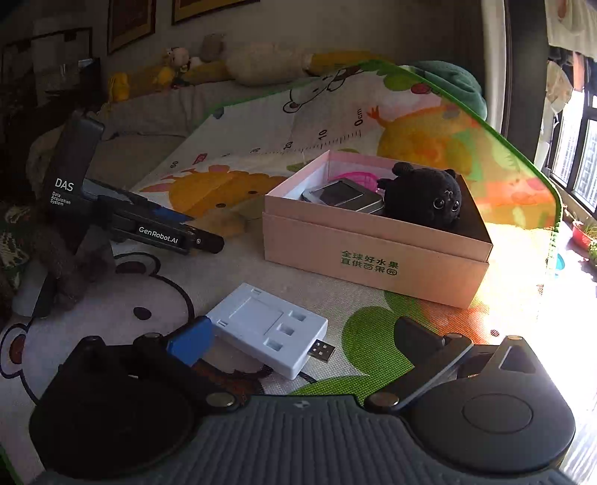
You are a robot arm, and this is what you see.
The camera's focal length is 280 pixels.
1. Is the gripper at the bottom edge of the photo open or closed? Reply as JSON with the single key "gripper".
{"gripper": "open"}
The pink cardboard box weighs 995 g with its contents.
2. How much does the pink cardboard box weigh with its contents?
995 g
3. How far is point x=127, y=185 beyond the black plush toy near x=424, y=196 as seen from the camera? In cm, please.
63.8 centimetres.
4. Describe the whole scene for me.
A colourful cartoon-patterned mat covers a surface in a room, with a pink box holding a few small items and a white device with a USB plug lying on it. A black gripper reaches in from the bottom, and another black device marked DAS and GenRobot.AI is on the left. Behind are some soft toys and framed pictures on the wall, with bright light coming in from the right.
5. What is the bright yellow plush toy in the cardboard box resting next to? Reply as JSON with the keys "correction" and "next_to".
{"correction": "The plush toy in the box is black, not bright yellow.", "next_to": "a flat grey object and something bright pink"}
